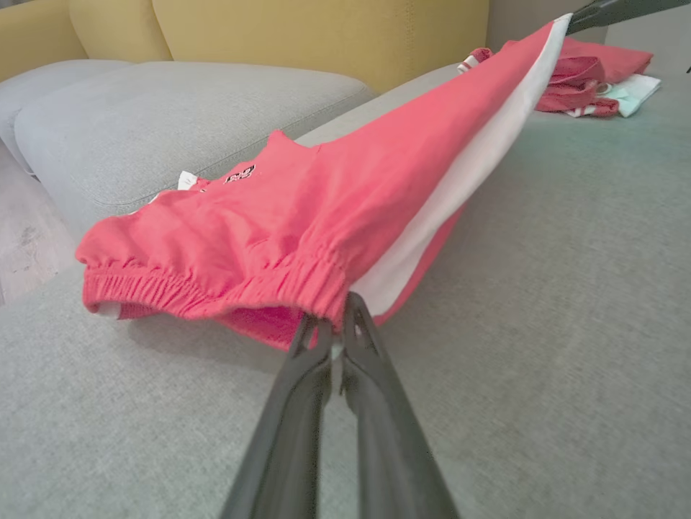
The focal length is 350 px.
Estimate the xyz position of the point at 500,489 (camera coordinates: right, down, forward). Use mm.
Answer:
(57, 85, 126)

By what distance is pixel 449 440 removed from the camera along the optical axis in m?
0.139

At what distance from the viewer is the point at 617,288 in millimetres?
189

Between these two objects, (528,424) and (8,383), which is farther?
(8,383)

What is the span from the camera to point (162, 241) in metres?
0.193

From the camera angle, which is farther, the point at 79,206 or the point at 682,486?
the point at 79,206

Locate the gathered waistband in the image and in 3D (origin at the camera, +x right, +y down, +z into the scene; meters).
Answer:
(192, 289), at (-0.074, 0.014, 0.167)

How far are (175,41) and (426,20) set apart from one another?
100.3cm

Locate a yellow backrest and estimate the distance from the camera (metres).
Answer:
(305, 36), 0.812 metres

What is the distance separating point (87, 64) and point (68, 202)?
4.353 ft

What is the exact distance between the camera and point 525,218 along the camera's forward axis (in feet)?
0.766

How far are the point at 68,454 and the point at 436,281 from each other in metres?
0.200

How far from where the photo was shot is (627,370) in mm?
157

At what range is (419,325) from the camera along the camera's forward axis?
0.179m

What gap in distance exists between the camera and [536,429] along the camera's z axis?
14.0 centimetres

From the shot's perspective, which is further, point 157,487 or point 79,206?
point 79,206

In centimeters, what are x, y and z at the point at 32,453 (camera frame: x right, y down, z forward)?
(-14.8, 9.1, 15.1)

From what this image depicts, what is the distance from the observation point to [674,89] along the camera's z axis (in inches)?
15.11

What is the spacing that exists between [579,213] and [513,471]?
175 millimetres
